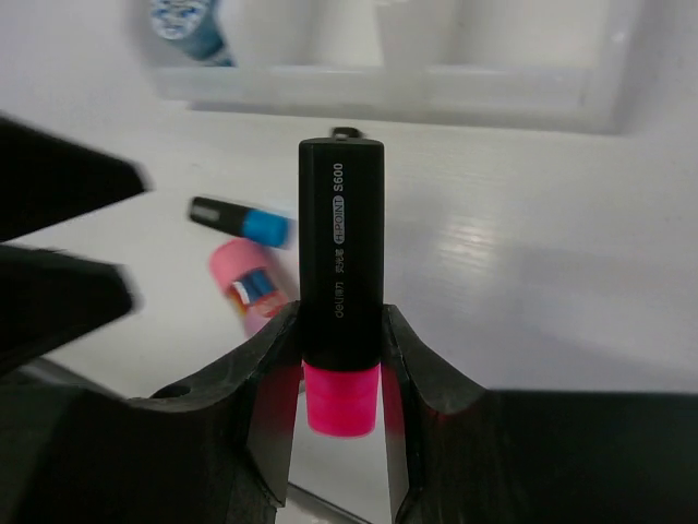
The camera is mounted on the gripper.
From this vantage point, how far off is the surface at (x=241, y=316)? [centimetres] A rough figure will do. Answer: 32 cm
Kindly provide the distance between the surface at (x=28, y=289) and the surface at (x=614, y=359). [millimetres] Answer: 276 mm
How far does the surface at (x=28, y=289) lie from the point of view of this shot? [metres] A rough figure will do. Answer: 0.10 m
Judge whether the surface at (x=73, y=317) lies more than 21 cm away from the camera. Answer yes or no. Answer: No
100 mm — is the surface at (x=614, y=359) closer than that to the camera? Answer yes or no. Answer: No
